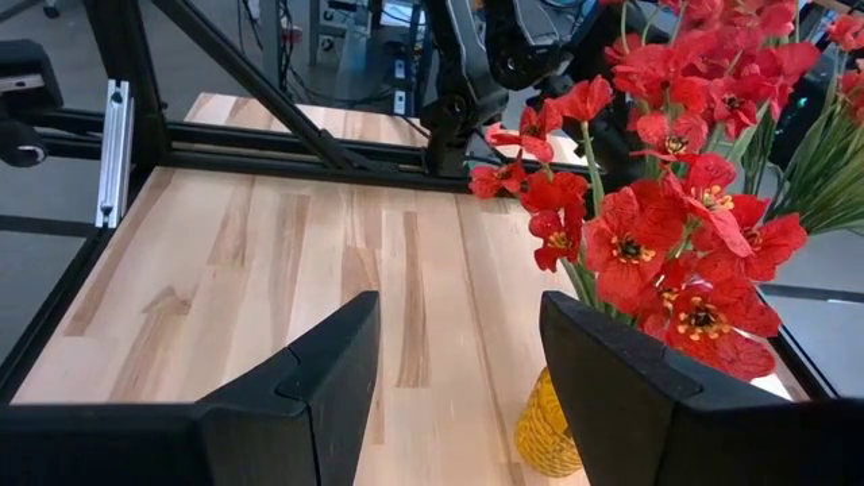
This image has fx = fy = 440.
If you cropped rows off the top of the photo one at a time, which of the red-orange flower at (490, 177) or the yellow vase at (544, 439) would disappear first? Answer: the red-orange flower
When the gripper slides sideways to push the yellow vase at (544, 439), which side of the gripper leads, right or left, from the camera's view? Answer: right
